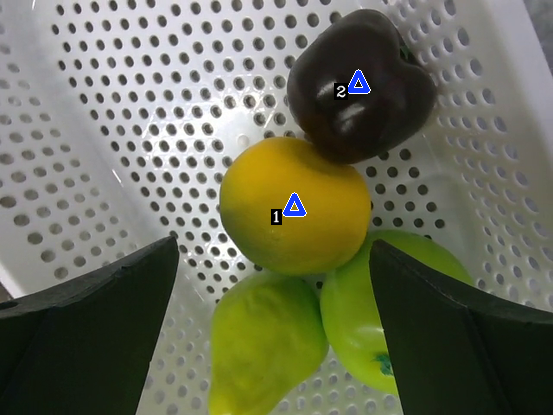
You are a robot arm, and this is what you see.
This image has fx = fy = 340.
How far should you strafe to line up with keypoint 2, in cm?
Right 3.5 centimetres
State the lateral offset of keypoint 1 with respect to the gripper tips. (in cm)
Right 1.0 centimetres
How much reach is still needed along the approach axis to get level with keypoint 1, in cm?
About 1.1 centimetres
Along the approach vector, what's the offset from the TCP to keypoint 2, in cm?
About 4.5 centimetres
